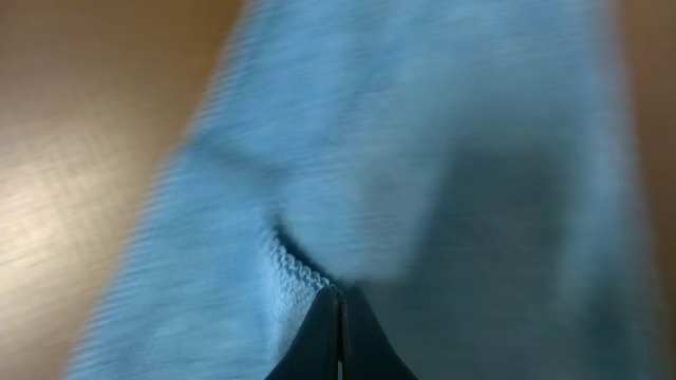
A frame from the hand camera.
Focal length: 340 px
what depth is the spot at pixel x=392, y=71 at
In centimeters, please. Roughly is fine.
From where the picture was taken, the spot at pixel x=392, y=71 is about 12 centimeters away.
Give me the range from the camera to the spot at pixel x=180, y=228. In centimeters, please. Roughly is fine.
By my estimate, the spot at pixel x=180, y=228 is 11 centimeters from the camera.
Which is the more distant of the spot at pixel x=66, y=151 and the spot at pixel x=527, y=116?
Of the pair the spot at pixel x=66, y=151 and the spot at pixel x=527, y=116, the one farther out is the spot at pixel x=527, y=116.
